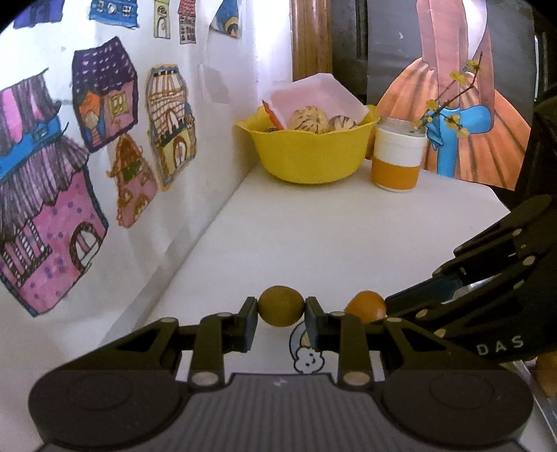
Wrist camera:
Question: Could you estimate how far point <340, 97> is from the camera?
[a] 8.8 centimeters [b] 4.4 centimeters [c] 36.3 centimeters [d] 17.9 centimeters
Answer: c

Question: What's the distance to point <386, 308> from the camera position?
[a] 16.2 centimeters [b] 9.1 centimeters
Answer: a

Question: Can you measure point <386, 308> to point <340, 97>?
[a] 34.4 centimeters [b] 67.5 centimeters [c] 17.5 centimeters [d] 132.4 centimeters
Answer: a

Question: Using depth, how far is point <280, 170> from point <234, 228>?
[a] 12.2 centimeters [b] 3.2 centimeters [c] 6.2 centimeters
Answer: a

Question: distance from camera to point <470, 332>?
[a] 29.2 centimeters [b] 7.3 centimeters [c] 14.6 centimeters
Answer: b

